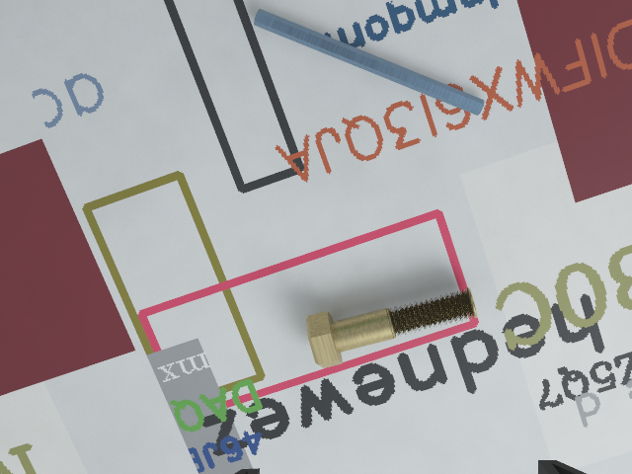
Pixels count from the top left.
Input: Depth reading at the bolt at 380,325, in centimetres?
Output: 28.2
Input: dist the spot at 2,254 to the spot at 142,441, in centimetres?
Output: 9.1
Input: Could you work out the distance between the bolt at 380,325 and the spot at 66,54, in centimetres?
Output: 14.7
Input: How far back from the lens is the spot at 323,193, in centimetres?
Output: 28.6
Input: What's the distance from my viewpoint to the spot at 2,254, in centimetres?
Output: 29.7
Input: Depth reading at the spot at 326,257, in centimetres?
Output: 29.2
Input: Report the depth value at the spot at 142,441. Report lengths in centimetres.
Output: 31.3
Input: what depth is the spot at 252,432 at
Report lengths in centimetres.
Output: 31.0
